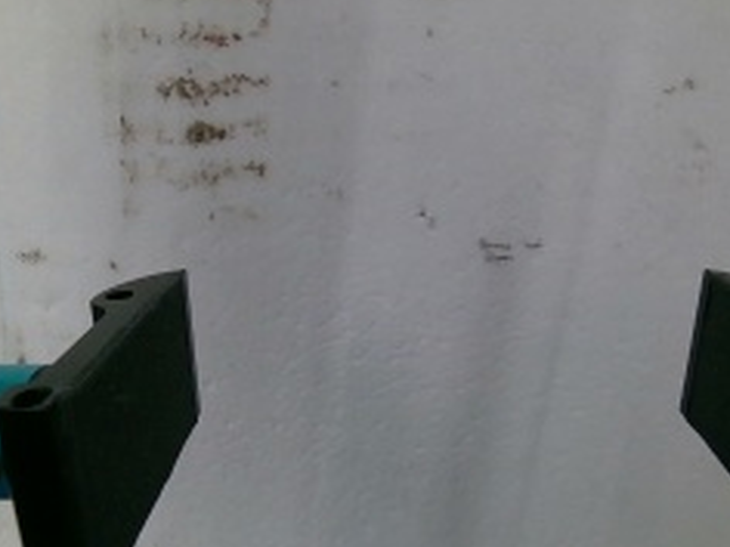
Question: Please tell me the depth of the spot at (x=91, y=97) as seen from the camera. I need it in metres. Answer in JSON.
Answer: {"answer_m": 0.175}

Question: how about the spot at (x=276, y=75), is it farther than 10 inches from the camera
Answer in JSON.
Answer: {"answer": false}

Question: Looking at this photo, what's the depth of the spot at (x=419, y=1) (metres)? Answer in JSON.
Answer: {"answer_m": 0.163}

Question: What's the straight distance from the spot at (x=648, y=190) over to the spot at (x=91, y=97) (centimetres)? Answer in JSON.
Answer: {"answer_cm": 14.3}

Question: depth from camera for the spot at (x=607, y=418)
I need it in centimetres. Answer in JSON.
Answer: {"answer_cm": 17.7}

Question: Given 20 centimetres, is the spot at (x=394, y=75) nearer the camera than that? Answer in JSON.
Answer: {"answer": true}

